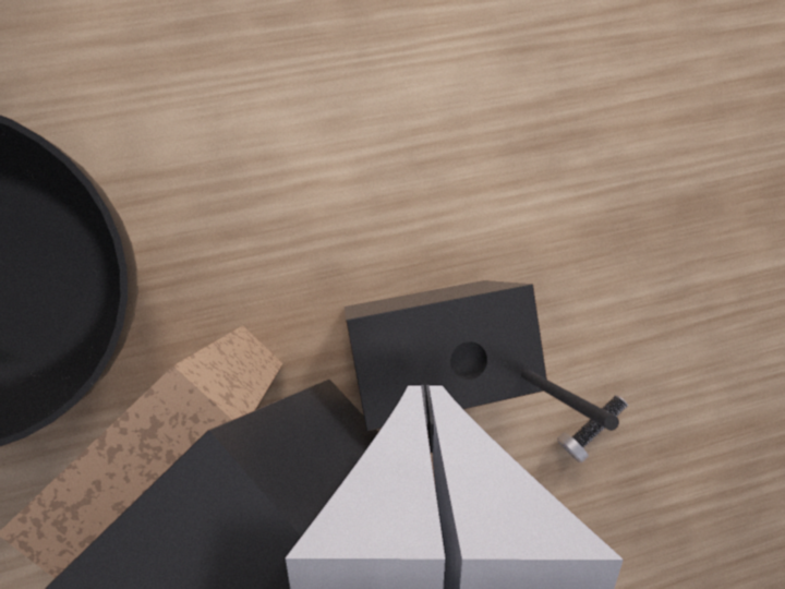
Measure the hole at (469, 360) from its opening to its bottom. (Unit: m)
0.007
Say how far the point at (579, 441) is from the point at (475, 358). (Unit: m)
0.114
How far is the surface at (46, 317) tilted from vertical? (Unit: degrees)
90
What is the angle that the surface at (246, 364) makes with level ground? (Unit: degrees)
90
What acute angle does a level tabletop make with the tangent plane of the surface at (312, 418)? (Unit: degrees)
90
